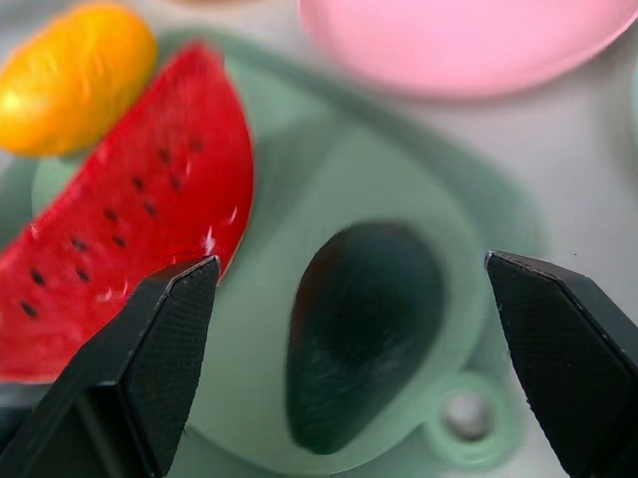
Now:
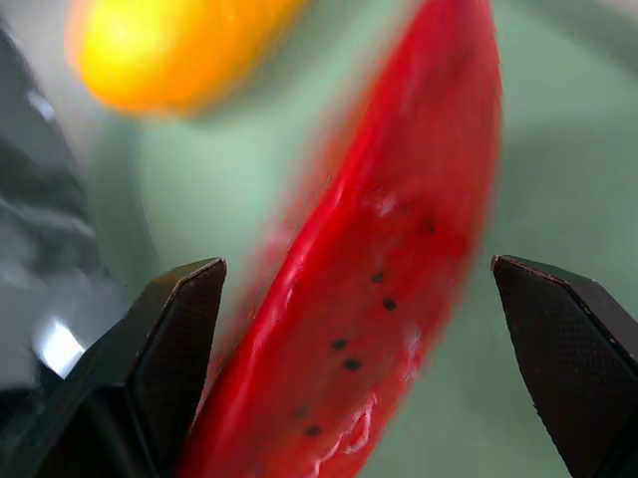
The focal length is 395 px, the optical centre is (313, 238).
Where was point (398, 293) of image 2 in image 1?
[148, 197]
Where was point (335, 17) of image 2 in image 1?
hidden
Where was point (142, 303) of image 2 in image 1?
on the gripper
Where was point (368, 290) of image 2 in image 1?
[122, 189]
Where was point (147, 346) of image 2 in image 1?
on the gripper
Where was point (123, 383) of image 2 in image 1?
on the gripper
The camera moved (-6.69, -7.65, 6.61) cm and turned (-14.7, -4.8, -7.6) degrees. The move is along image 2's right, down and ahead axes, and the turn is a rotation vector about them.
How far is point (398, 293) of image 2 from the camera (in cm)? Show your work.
In image 1: (148, 197)
Lens distortion: small
Corrected for the turn = (148, 197) rotated by (14.7, 4.8, 7.6) degrees = (190, 72)
Disparity in y = 72 − 293 = -221 px
Pixels from centre = 72 − 238 = -166 px
Depth = (focal length × move down − pixels from centre × move ahead) / disparity = (395 × (-7.65) − (-166) × 6.61) / (-221) = (-3021.75 − (-1097.26)) / (-221) = -1924.49 / (-221) = 8.7 cm
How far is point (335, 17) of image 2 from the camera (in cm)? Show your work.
In image 1: hidden, so can't triangulate
Estimated depth ≈ 15.1 cm
